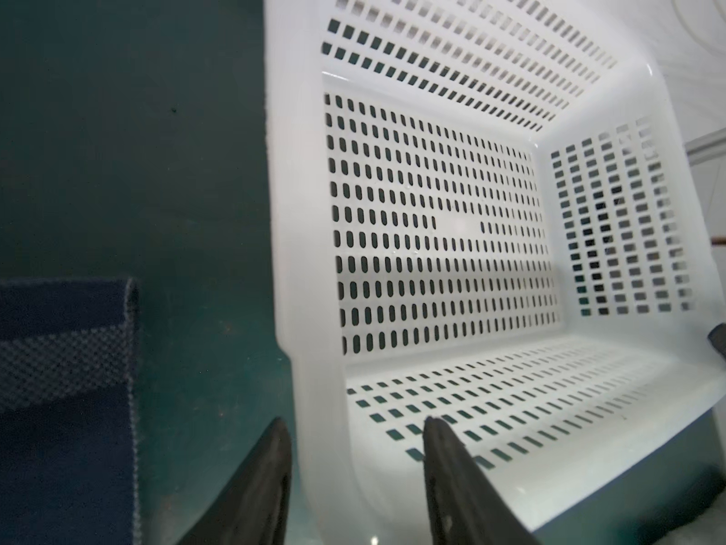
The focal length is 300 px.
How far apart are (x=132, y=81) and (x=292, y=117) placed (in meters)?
0.130

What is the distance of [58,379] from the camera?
0.348 feet

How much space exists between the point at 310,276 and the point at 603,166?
31.7cm

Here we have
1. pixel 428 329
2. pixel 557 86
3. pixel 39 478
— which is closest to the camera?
pixel 39 478

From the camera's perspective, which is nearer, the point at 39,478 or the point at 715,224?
the point at 39,478

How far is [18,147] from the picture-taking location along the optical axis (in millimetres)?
129

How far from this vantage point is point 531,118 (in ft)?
0.932

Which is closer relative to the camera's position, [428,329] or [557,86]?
[428,329]

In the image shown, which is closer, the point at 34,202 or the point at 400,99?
the point at 34,202

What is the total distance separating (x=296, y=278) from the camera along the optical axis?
81 millimetres

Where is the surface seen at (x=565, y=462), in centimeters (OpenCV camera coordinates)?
(9.2, 8.1, 14.1)

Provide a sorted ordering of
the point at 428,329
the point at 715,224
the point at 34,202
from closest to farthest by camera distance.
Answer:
the point at 34,202 < the point at 428,329 < the point at 715,224

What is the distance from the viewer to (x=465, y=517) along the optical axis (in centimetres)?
6.3

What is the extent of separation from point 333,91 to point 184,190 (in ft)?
0.374

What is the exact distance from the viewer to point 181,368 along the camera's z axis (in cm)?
14.7

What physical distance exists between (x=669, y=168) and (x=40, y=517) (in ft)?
1.358

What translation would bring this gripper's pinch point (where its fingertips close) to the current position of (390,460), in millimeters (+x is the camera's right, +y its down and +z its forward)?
(12, 26, 35)

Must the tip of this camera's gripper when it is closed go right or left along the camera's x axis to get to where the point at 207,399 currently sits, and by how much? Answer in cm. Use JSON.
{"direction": "left", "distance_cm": 7.6}

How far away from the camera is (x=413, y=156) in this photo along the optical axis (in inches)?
9.13

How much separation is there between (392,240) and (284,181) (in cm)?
13.6

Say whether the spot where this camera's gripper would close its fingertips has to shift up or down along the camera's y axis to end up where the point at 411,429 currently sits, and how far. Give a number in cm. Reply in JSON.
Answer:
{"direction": "down", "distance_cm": 2.6}

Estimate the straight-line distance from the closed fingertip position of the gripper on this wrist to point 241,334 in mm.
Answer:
94

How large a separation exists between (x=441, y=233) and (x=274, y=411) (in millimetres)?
164

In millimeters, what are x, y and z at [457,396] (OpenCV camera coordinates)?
(58, 72, 192)

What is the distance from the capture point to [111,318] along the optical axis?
0.379ft

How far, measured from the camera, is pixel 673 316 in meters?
0.246

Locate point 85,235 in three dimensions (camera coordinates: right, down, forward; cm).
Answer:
(-12.6, -1.6, 13.6)
